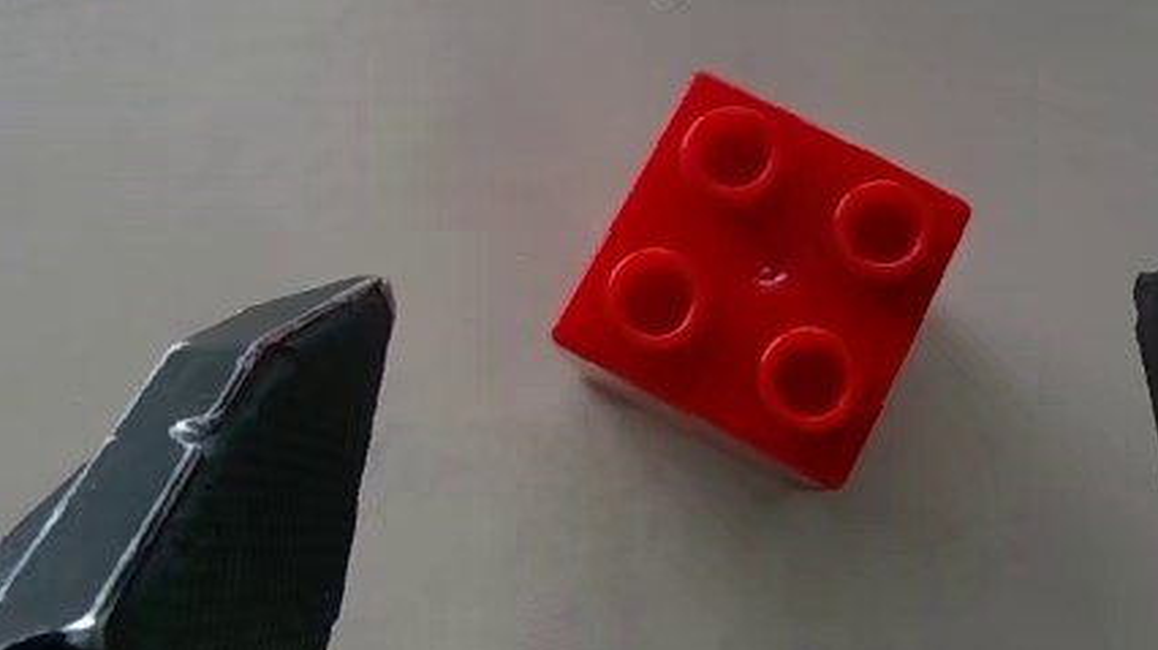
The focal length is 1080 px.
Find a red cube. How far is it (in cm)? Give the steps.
Location: (754, 295)
Opposite edges: (621, 211), (907, 350)
Size in the image = √((907 - 621)² + (350 - 211)²) = 318 px
True size ≈ 3.1 cm
Depth = focal length × true size / size in the image = 1080 × 3.1 / 318 = 10.5 cm
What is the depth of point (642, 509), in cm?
12.5
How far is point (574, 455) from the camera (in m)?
0.127
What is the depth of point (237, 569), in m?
0.068
